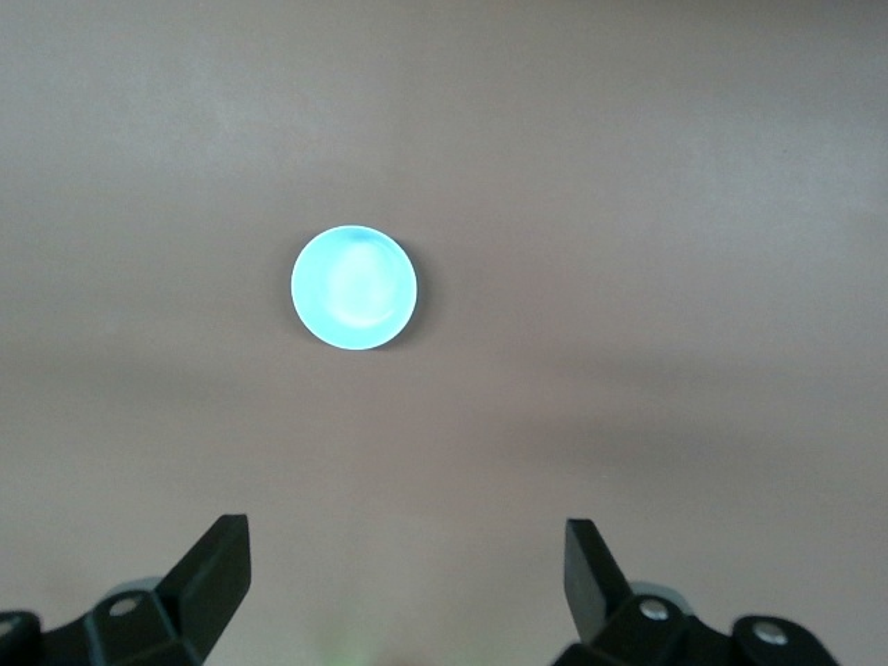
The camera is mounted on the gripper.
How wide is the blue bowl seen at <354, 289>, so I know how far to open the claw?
Approx. 12.4 cm

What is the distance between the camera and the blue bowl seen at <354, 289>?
Approx. 55.3 cm

